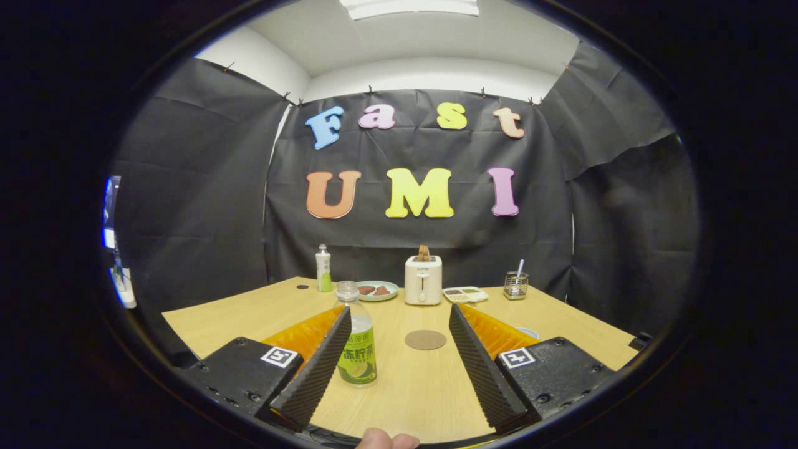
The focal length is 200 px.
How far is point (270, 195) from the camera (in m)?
0.92
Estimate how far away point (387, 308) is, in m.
0.58
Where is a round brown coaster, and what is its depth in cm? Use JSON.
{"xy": [426, 340], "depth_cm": 36.8}
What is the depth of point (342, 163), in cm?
101.1
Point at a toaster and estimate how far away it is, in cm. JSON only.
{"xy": [423, 280], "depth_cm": 61.8}
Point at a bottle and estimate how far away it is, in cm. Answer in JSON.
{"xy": [356, 340], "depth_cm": 19.5}
